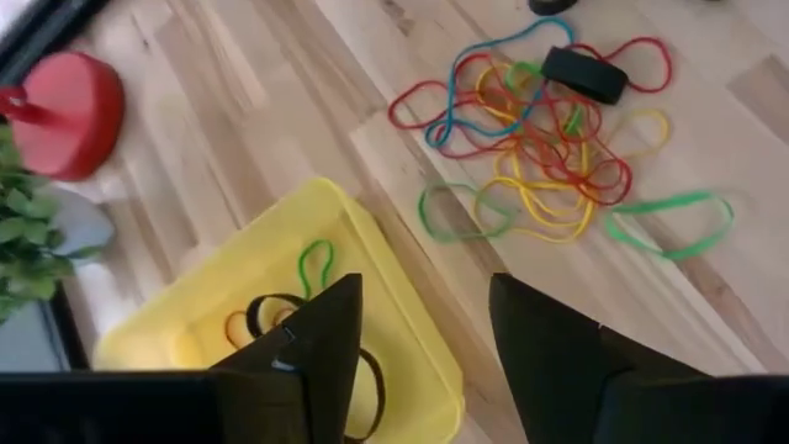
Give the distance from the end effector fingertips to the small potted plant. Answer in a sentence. The separation between the fingertips and the small potted plant measures 388 mm.
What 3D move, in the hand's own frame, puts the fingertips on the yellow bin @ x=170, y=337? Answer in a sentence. The fingertips will meet the yellow bin after a gripper-frame move of 226 mm to the left, 173 mm down and 219 mm forward.
